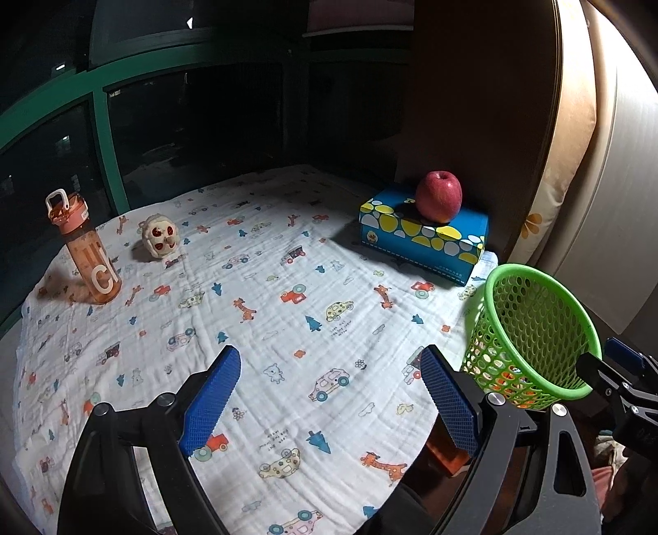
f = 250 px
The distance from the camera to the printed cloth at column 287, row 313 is 361 millimetres.
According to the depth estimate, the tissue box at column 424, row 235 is 387 millimetres from the camera.
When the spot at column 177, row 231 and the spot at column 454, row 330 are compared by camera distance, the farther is the spot at column 177, row 231.
